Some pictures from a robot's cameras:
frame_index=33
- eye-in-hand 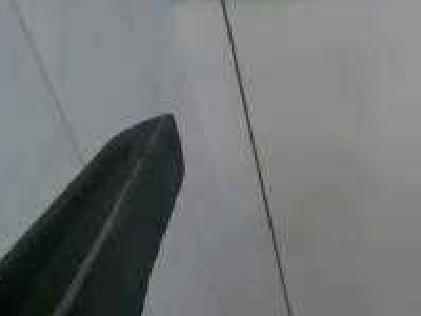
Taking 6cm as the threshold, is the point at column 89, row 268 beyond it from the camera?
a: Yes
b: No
a: Yes
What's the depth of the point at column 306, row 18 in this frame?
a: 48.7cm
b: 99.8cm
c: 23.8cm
a: 48.7cm
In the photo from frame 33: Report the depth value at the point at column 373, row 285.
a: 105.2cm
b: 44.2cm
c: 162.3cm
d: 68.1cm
d: 68.1cm
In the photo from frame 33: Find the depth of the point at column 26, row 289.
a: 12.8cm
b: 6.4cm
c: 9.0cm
c: 9.0cm
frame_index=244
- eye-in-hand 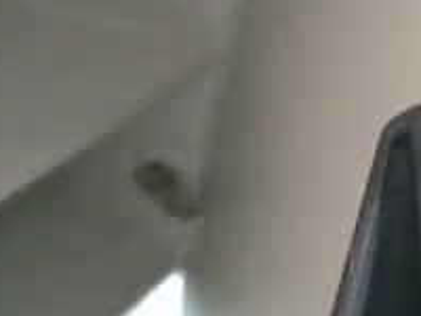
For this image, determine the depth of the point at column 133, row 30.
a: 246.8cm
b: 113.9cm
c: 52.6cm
c: 52.6cm
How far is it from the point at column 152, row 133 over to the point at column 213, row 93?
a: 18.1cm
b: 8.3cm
b: 8.3cm
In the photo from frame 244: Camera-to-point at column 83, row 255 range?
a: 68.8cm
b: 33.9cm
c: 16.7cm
a: 68.8cm
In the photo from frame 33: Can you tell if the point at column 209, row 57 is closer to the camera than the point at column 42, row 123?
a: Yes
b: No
b: No
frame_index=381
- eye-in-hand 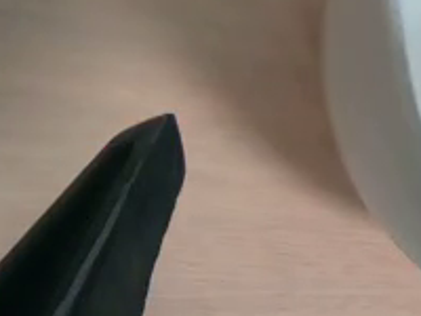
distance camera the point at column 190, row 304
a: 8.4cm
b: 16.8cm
b: 16.8cm
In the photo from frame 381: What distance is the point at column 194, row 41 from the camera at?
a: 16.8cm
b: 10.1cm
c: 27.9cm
a: 16.8cm
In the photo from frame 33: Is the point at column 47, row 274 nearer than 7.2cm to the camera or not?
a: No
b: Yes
a: No
